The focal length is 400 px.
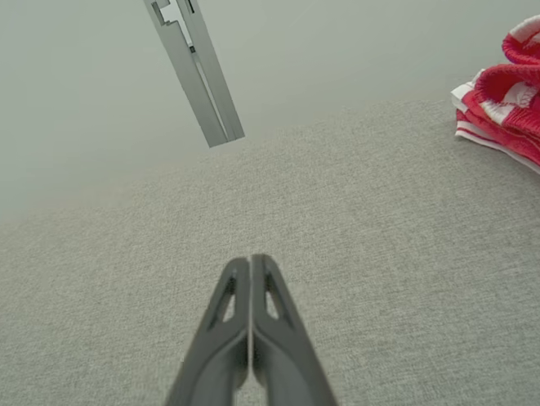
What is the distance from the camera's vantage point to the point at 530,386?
168 millimetres

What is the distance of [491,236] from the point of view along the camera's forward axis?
23.3 centimetres

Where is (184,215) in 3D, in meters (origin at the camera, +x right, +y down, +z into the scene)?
(-0.074, 0.011, 0.342)

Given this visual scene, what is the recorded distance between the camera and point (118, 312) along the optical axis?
268 millimetres

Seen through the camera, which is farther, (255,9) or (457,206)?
(255,9)

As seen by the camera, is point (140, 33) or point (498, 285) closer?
point (498, 285)

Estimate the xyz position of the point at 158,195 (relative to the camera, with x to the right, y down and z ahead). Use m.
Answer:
(-0.112, -0.008, 0.397)

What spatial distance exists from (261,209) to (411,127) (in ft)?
0.483

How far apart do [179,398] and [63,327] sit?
0.841 feet

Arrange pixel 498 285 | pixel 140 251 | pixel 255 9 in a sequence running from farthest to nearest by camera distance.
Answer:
pixel 255 9 > pixel 140 251 > pixel 498 285

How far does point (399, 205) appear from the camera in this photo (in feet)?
0.901

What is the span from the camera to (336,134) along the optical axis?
387mm

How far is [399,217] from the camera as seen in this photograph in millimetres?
265

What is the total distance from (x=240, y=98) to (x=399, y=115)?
0.411 metres

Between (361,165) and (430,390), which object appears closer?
(430,390)

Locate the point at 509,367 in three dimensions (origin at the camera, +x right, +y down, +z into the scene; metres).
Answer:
(0.102, 0.071, 0.176)

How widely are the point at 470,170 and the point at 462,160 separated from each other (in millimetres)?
13

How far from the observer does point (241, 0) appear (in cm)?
65.5

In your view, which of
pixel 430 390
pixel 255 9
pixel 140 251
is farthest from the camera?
pixel 255 9

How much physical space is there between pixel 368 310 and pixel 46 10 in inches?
27.84

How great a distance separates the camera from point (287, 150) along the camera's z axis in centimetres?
39.1

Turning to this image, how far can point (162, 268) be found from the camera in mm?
292

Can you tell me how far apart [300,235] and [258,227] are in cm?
3.5
